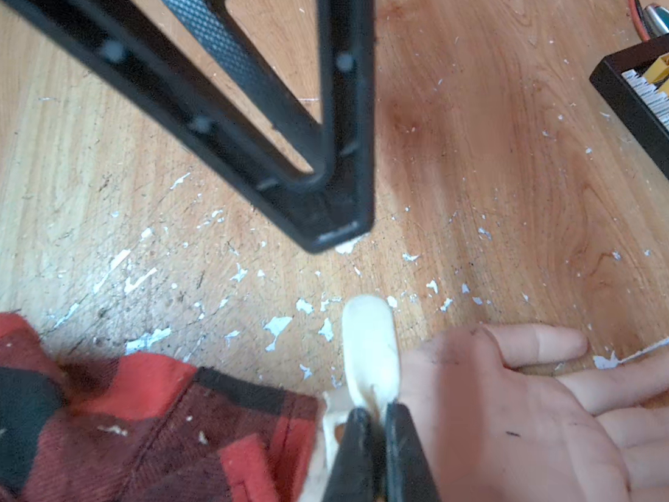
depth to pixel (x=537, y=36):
27.0 cm
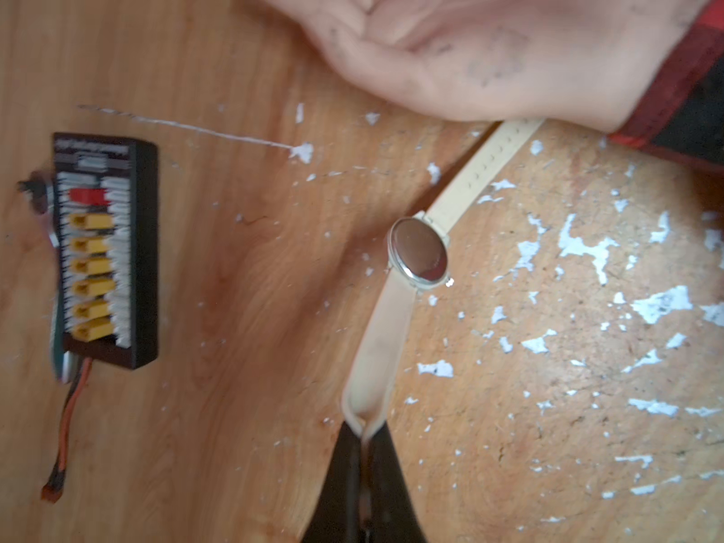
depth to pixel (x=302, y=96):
17.1 cm
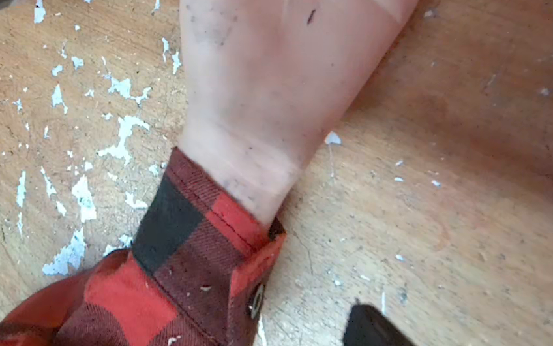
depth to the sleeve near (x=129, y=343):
17.6 cm
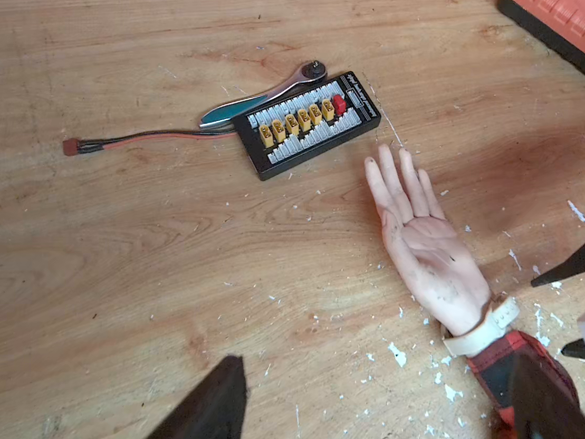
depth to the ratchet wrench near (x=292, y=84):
40.4 cm
